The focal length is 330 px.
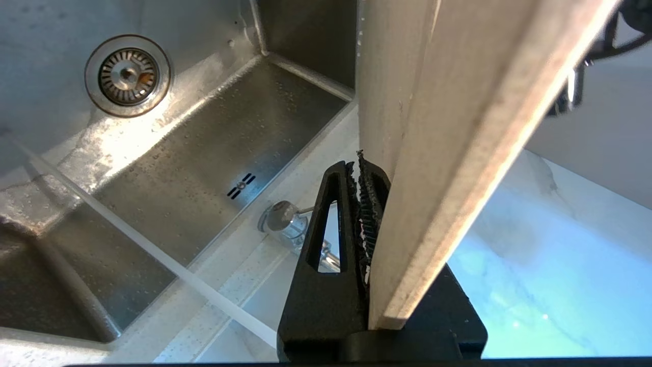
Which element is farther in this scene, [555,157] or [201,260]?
[555,157]

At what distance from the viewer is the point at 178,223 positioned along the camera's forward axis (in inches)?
18.54

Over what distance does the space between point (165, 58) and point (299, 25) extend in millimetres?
217

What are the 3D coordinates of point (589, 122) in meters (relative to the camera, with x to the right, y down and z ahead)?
(0.441, -0.100, 0.535)

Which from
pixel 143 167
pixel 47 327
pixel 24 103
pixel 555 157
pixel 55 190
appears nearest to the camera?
pixel 47 327

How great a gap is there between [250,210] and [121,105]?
239mm

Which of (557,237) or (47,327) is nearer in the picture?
(47,327)

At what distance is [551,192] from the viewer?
0.596m

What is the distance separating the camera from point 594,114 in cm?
52.0

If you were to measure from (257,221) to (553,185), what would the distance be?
543 millimetres

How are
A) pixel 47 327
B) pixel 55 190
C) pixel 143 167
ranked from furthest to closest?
pixel 143 167 > pixel 55 190 > pixel 47 327

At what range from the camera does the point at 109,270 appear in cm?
43.5

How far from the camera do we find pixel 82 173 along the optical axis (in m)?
0.469

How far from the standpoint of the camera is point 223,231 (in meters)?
0.465

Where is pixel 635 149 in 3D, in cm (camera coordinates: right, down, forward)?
(50.3, -5.3, 51.7)

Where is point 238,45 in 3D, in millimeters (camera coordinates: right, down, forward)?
(-153, -244, 580)

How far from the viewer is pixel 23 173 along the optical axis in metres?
0.412

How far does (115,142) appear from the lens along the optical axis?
48.7cm

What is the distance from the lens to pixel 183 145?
21.13 inches

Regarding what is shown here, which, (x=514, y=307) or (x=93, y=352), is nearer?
(x=93, y=352)

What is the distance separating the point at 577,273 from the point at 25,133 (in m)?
0.806

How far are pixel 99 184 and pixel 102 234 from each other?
8.1 cm

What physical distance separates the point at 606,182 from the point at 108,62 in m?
0.830
